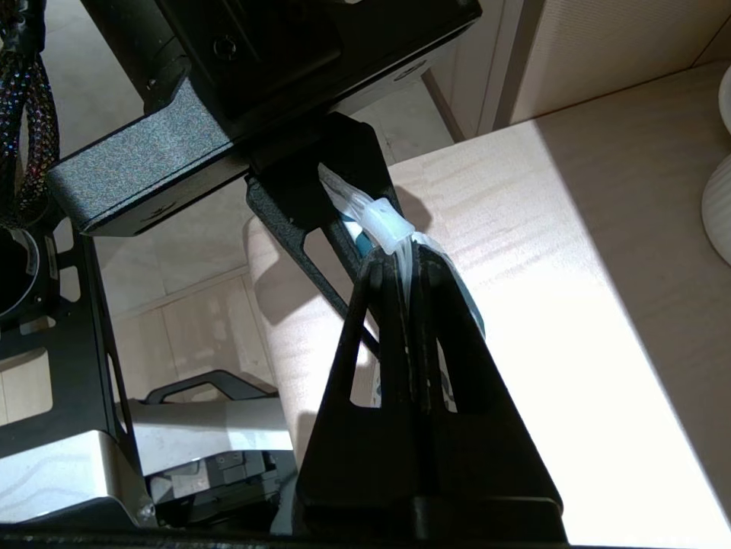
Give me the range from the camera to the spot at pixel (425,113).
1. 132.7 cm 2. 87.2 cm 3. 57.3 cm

1. 132.7 cm

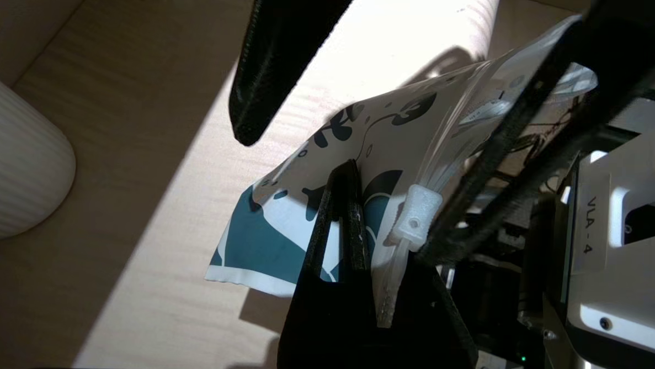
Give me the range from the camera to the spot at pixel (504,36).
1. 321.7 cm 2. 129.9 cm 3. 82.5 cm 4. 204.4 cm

2. 129.9 cm

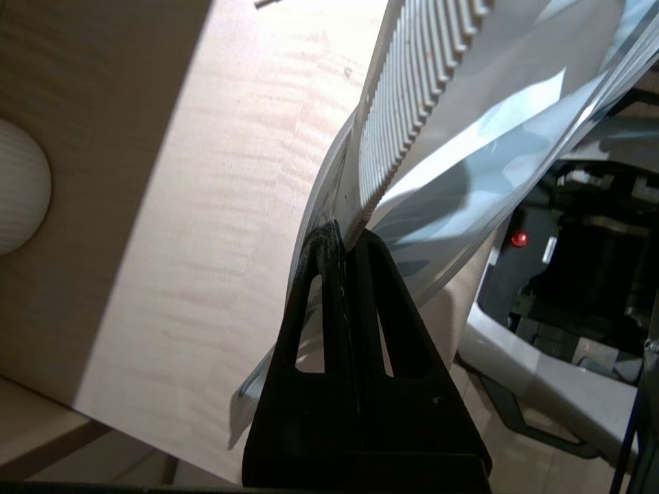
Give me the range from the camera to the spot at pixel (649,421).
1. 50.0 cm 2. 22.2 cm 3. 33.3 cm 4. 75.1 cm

3. 33.3 cm

